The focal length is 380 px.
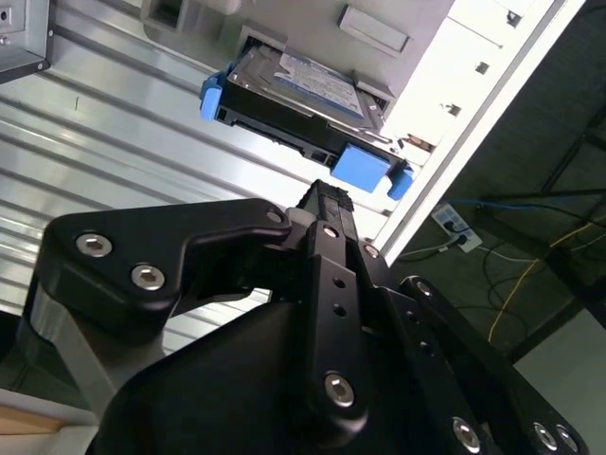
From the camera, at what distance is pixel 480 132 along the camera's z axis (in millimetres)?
351

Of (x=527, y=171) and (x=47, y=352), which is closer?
(x=47, y=352)

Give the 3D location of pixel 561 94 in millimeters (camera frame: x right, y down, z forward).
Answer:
(780, -392, 1115)

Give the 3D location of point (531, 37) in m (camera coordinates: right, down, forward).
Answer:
(0.190, -0.155, 0.307)

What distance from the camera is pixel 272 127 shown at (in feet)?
0.633

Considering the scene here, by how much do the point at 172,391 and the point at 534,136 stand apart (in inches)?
54.81

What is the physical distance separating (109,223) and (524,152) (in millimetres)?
1387

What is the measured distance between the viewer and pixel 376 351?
3.55 inches

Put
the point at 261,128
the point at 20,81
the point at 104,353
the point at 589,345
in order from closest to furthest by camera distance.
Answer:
1. the point at 104,353
2. the point at 261,128
3. the point at 20,81
4. the point at 589,345

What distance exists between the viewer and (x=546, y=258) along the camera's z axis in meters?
1.353

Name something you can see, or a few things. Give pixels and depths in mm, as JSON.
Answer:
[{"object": "disk", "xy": [304, 89], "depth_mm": 223}]

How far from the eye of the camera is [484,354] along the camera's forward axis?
0.338 feet

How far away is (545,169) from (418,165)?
112.1 cm

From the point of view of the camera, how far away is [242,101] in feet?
0.610

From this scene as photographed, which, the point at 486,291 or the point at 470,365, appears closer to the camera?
the point at 470,365

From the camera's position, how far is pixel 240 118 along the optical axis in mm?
190

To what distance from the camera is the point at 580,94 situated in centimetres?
111.3

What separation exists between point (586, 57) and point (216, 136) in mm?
1209
